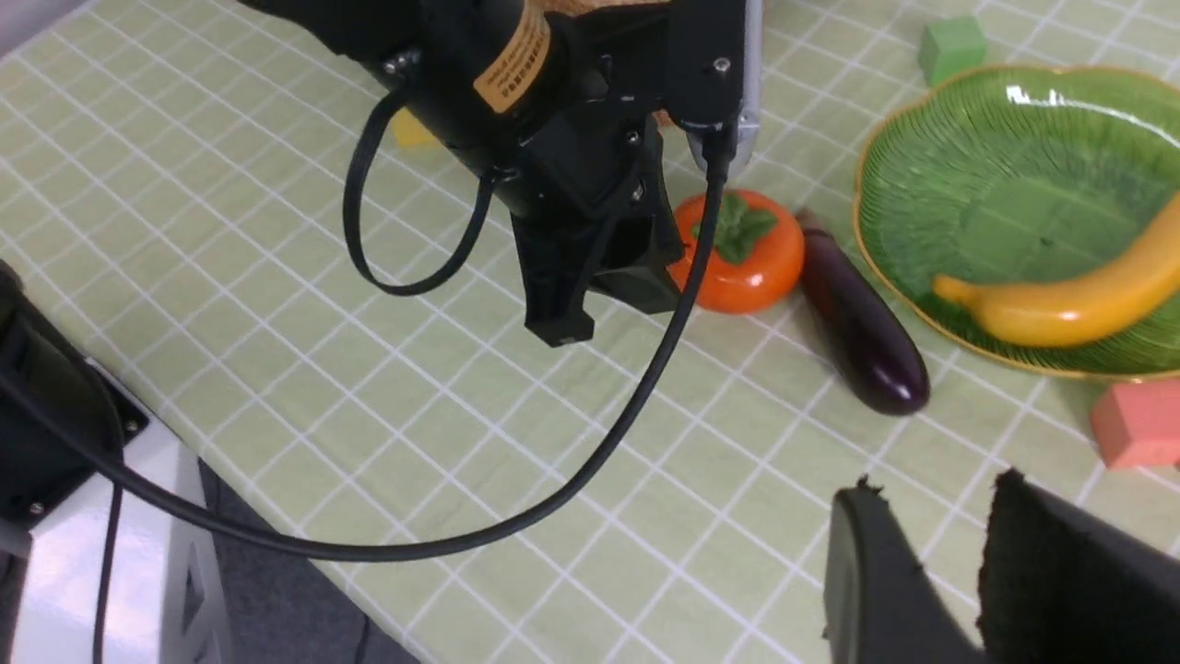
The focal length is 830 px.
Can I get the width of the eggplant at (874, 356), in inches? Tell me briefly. Probably around 1.6 inches.
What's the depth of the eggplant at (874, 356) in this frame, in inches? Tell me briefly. It's 18.5 inches away.
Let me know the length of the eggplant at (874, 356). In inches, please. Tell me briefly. 4.7 inches or so.
